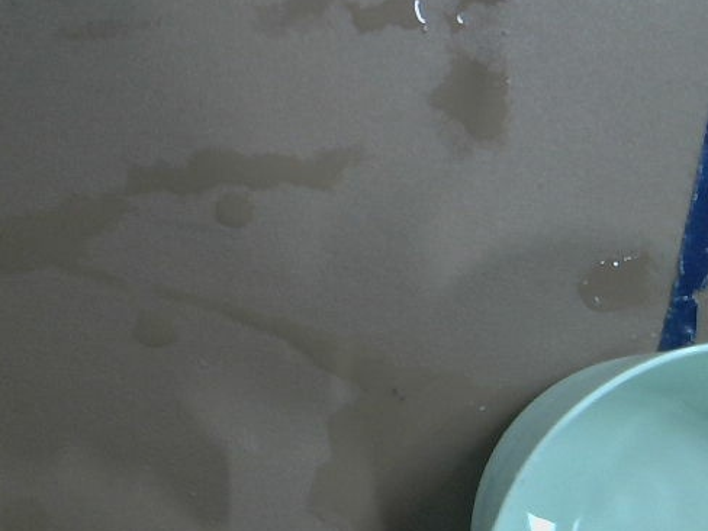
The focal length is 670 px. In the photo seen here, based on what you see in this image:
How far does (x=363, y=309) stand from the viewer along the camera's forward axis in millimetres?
184

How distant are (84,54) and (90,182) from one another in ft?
0.11

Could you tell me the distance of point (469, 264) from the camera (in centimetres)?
18.7

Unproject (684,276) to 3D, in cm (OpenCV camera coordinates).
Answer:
(9.5, 0.3, 19.4)

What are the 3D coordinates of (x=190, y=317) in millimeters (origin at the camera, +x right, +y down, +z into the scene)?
(-43, 14, 179)

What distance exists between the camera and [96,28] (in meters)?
0.17

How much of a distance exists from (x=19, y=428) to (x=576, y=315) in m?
0.15

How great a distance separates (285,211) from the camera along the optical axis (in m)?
0.18

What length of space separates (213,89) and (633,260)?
12.6cm

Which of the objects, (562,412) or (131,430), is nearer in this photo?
(562,412)

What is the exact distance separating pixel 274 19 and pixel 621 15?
0.10 m

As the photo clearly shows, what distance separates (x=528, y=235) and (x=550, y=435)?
0.209ft

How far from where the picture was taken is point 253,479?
182mm

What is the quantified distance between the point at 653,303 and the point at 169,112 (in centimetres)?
14.5

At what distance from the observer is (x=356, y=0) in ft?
0.59

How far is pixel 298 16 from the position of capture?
0.18 m

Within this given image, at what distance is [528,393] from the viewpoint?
0.623 ft

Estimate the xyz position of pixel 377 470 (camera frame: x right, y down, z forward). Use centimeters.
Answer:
(0.7, 5.7, 18.6)

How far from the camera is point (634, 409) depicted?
7.18 inches

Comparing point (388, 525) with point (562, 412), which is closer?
point (562, 412)
